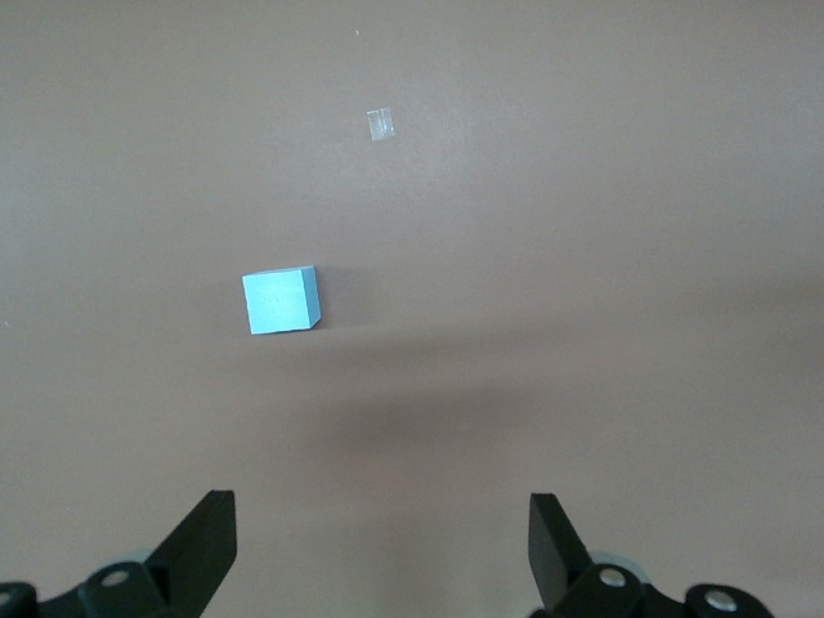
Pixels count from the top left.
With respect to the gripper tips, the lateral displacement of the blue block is 0.13 metres left.
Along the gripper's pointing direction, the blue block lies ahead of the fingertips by 0.34 metres.
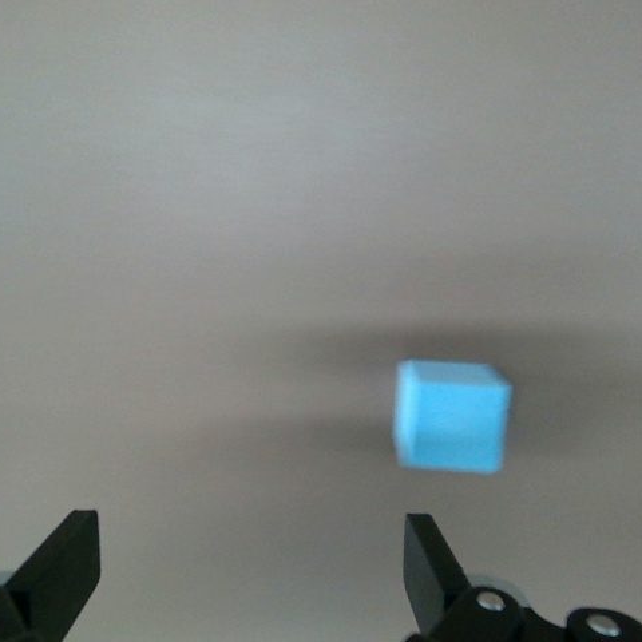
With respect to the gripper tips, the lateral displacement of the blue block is 0.11 metres right.
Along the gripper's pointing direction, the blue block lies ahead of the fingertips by 0.15 metres.
